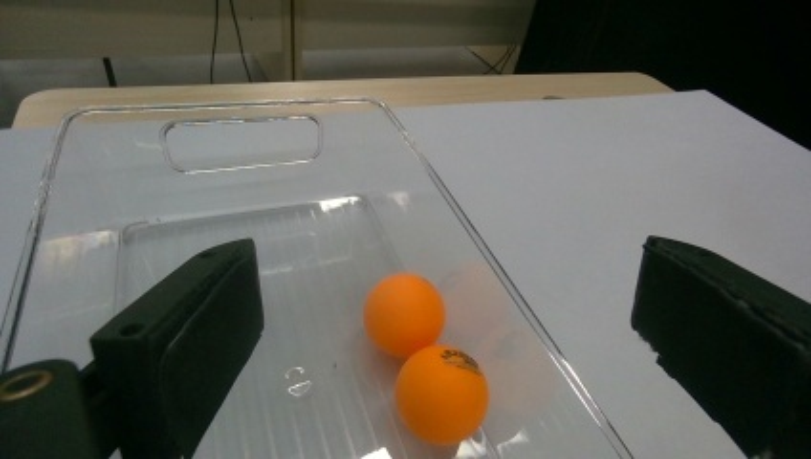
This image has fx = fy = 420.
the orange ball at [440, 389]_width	37 millimetres.
